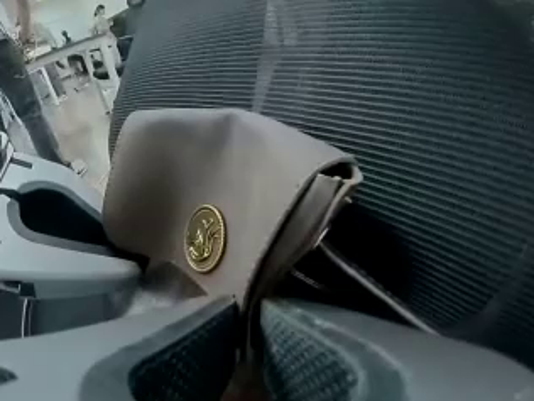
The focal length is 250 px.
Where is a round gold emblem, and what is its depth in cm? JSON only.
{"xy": [207, 234], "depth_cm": 11.9}
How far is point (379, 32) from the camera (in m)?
0.128
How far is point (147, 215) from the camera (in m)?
0.141
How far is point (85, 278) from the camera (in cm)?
12.0
